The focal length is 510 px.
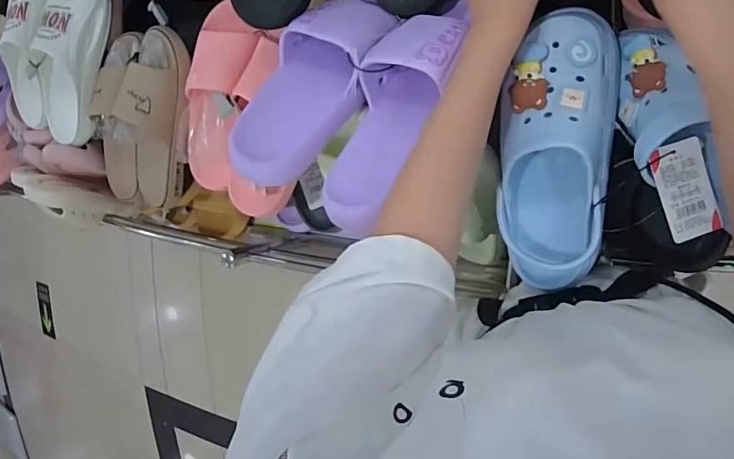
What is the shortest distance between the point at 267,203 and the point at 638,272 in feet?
1.39

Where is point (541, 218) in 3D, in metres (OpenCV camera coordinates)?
(0.154, -0.008, 0.438)

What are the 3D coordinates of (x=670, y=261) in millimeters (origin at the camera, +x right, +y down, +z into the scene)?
(293, 40, 440)

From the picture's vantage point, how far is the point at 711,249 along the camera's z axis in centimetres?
40.1

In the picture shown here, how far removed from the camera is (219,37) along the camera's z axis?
0.59 metres

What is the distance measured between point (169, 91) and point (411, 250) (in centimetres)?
45.1

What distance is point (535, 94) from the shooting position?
0.39 metres

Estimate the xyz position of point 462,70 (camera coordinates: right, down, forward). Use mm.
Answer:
(69, -118, 363)

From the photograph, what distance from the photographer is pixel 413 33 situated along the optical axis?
0.44 metres

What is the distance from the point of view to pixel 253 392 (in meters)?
0.30

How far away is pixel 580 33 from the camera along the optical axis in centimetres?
37.1

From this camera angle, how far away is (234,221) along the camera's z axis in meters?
0.79

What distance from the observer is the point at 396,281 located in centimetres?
32.6

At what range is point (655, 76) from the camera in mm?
373
